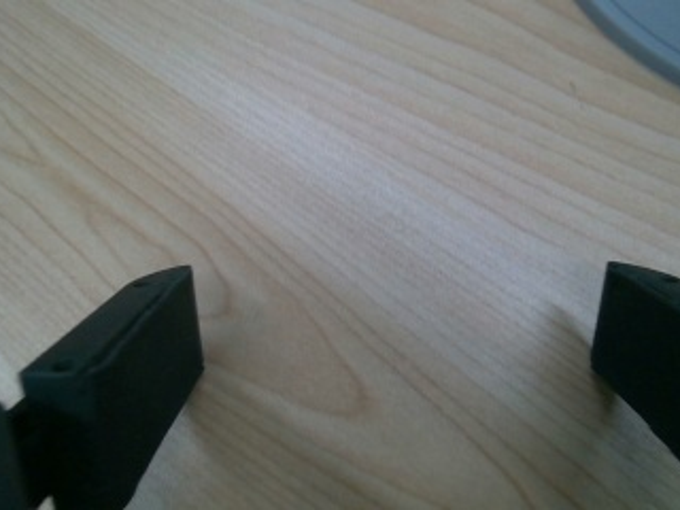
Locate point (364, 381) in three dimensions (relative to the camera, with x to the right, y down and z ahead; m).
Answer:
(0.006, 0.028, 0.103)

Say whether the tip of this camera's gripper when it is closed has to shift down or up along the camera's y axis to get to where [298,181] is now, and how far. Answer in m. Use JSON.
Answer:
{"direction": "up", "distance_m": 0.026}

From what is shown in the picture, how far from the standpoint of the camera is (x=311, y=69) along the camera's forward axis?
13.4 centimetres

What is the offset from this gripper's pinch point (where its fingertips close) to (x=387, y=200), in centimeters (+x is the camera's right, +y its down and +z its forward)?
(0.0, -2.0, 0.7)

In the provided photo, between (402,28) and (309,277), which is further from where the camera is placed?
(402,28)

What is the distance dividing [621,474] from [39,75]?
18.1cm

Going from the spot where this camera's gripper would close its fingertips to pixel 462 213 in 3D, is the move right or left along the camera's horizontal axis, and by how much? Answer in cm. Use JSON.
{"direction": "right", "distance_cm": 1.8}

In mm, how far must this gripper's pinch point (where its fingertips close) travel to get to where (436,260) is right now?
12

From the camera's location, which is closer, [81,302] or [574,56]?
[81,302]

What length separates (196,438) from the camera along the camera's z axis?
3.93 inches

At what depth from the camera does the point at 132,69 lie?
13.6cm

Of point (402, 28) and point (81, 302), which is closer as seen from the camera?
point (81, 302)

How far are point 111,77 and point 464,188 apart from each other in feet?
0.34

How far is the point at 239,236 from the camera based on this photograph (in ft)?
0.38

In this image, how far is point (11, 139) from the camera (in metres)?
0.13

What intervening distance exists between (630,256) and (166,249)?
0.12m

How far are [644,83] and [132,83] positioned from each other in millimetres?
148

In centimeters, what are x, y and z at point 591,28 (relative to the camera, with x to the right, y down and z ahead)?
(7.7, -6.9, 13.8)

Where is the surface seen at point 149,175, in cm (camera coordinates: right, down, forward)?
(-5.0, -2.1, 12.3)

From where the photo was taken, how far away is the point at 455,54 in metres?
0.14

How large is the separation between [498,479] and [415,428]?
0.065 feet

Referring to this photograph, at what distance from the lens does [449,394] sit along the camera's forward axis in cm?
10.1

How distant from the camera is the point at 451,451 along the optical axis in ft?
0.32

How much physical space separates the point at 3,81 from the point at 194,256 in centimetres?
8.1

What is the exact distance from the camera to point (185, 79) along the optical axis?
134mm
